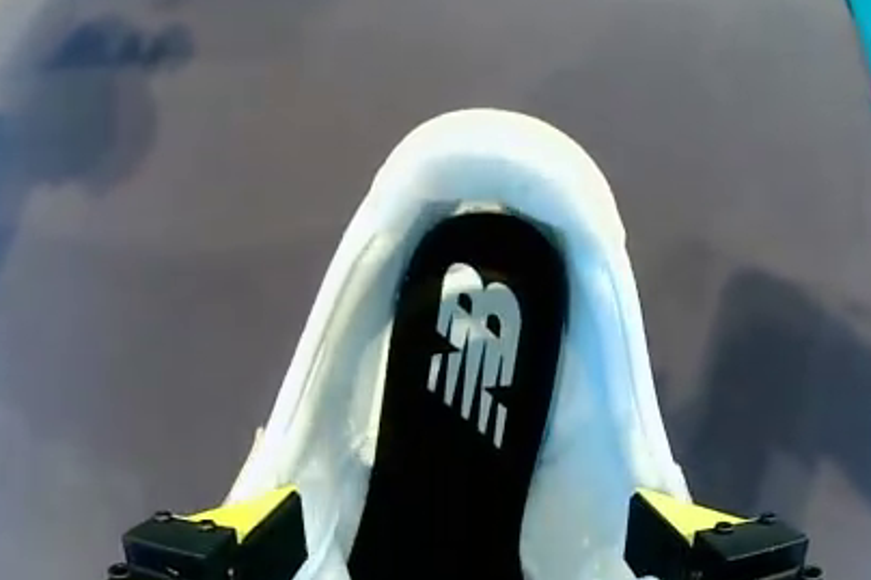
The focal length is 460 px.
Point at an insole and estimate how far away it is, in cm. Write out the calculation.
Location: (484, 292)
Edges: (377, 443), (537, 455)
Span in the image = √((537 - 377)² + (455 - 443)²) = 160 px
Real span ≈ 5.4 cm
Distance from the camera = focal length · real span / span in the image = 460 · 5.4 / 160 = 15.5 cm
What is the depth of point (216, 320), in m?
0.193
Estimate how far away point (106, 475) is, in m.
0.185
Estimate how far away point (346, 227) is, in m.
0.198
